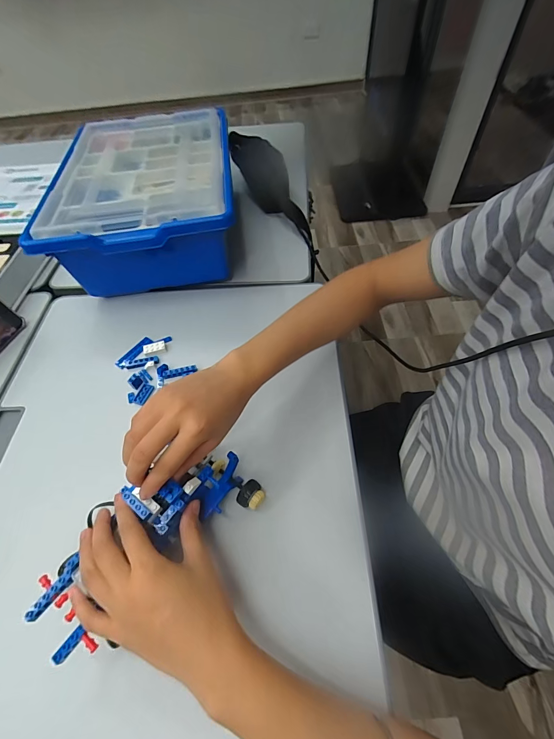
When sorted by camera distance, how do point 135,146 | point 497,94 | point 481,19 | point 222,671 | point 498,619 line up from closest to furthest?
point 222,671 < point 498,619 < point 135,146 < point 481,19 < point 497,94

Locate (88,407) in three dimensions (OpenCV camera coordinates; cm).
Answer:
(-28.1, 5.6, 48.8)

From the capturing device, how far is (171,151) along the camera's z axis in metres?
0.588

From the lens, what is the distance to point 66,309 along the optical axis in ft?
1.848

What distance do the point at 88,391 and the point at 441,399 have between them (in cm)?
50.6

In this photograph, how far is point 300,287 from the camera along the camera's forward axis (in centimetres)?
57.9

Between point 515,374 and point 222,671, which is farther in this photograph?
point 515,374

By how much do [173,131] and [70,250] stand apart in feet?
1.125

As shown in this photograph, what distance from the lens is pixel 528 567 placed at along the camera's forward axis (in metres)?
0.272

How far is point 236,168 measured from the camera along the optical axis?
71.5 cm

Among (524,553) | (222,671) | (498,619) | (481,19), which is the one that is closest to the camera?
(222,671)

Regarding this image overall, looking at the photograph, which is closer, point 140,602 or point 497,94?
point 140,602

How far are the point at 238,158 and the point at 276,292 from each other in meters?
0.344

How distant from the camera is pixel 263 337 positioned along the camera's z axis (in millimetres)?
366

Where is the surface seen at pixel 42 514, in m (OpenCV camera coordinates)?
(-0.292, 0.181, 0.408)

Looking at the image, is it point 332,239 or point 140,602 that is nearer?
point 140,602

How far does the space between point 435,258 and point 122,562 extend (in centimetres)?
40.2

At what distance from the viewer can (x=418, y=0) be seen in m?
1.561

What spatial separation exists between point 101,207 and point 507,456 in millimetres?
596

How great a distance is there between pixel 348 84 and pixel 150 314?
2.390 meters

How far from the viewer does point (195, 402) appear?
0.952 ft

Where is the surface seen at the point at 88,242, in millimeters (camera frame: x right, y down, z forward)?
(-264, -178, 457)

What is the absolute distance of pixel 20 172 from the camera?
0.845 meters
